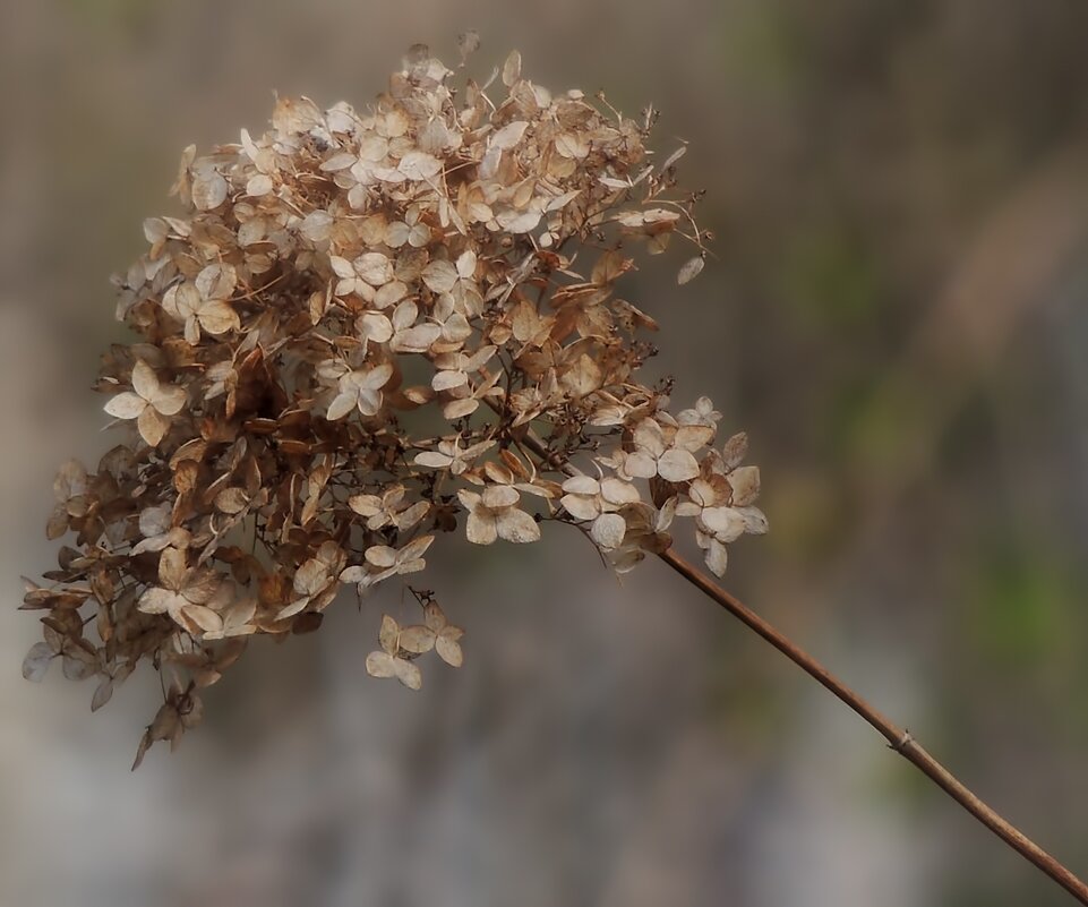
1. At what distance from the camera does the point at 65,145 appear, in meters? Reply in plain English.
In camera coordinates, the point at 65,145 has a depth of 0.545 m.
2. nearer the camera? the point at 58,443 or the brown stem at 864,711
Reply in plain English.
Of the point at 58,443 and the brown stem at 864,711, the shallower in depth is the brown stem at 864,711.
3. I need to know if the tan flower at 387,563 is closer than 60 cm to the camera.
Yep
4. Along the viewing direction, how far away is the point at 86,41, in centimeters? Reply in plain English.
Looking through the camera, the point at 86,41 is about 54.6 cm away.
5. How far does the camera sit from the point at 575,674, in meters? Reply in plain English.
The camera sees the point at 575,674 at a depth of 0.548 m.
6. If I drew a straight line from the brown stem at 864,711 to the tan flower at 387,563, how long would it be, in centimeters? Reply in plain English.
Straight-line distance, the brown stem at 864,711 to the tan flower at 387,563: 12.4 cm.
